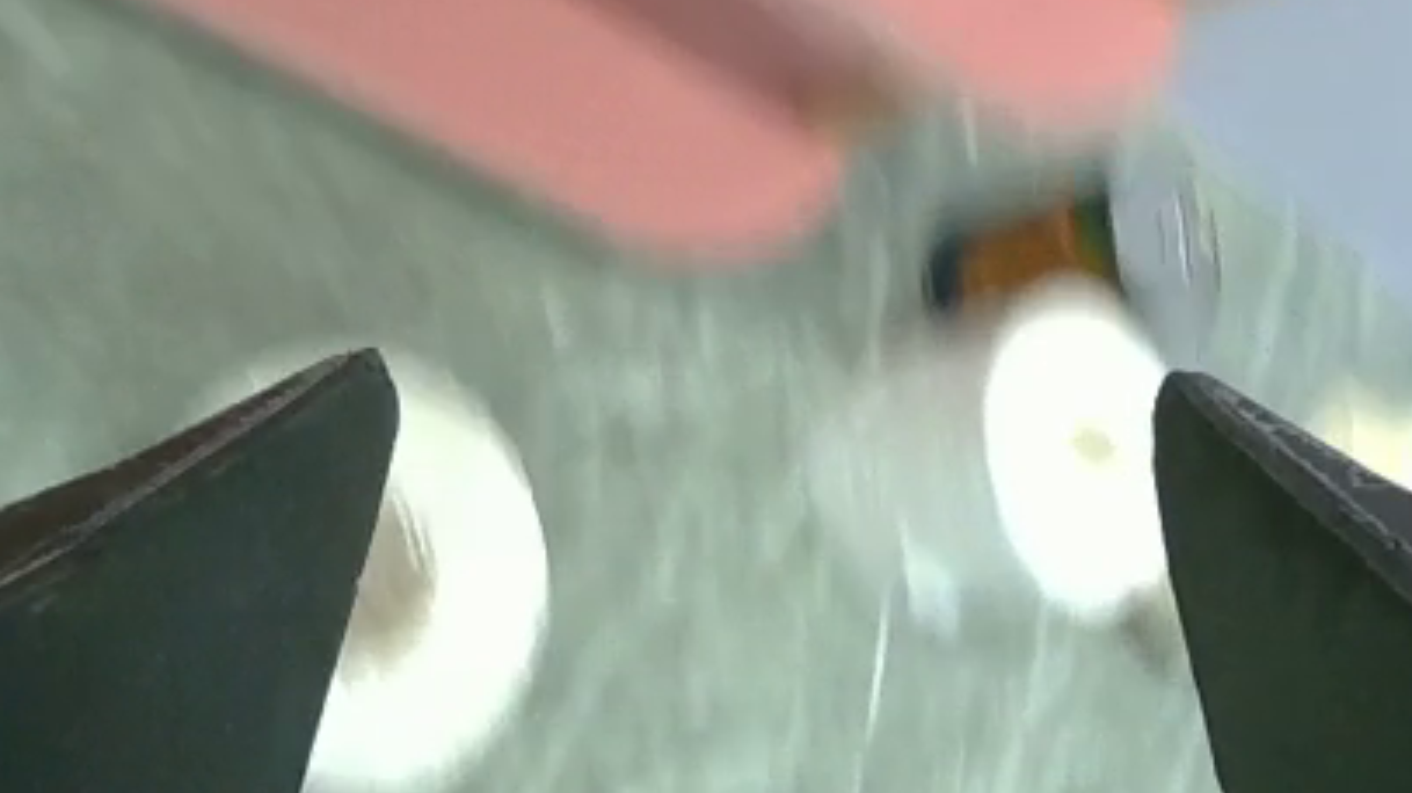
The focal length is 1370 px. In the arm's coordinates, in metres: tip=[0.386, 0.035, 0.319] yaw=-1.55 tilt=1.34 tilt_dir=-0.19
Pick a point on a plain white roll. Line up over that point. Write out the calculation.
Plain white roll: at (457, 589)
Spot straight below the gripper: (76, 607)
Error right in the image ≈ 0.063 m
Error up in the image ≈ 0.002 m
Image right, in the arm's axes = (cos(yaw), sin(yaw)) = (cos(-1.55), sin(-1.55)) = (0.021, -1.000)
Image up, in the arm's axes = (-sin(yaw), cos(yaw)) = (1.000, 0.021)
Move = error right × image right + error up × image up = 0.063 × (0.021, -1.000) + 0.002 × (1.000, 0.021) = (0.003, -0.063) m
New position = tip + move = (0.386, 0.035) + (0.003, -0.063) = (0.389, -0.028) m
Distance to move = √(0.003² + (-0.063)²) = 0.063 m
Lined up before the move (within 0.02 m)? 0.063 ≥ 0.02, so no
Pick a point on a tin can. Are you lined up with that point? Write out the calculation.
Tin can: at (1128, 224)
Spot straight below the gripper: (76, 607)
Error right in the image ≈ 0.330 m
Error up in the image ≈ 0.166 m
Image right, in the arm's axes = (cos(yaw), sin(yaw)) = (cos(-1.55), sin(-1.55)) = (0.021, -1.000)
Image up, in the arm's axes = (-sin(yaw), cos(yaw)) = (1.000, 0.021)
Move = error right × image right + error up × image up = 0.330 × (0.021, -1.000) + 0.166 × (1.000, 0.021) = (0.173, -0.327) m
New position = tip + move = (0.386, 0.035) + (0.173, -0.327) = (0.559, -0.292) m
Distance to move = √(0.173² + (-0.327)²) = 0.370 m
Lined up (within 0.02 m)? 0.370 ≥ 0.02, so no
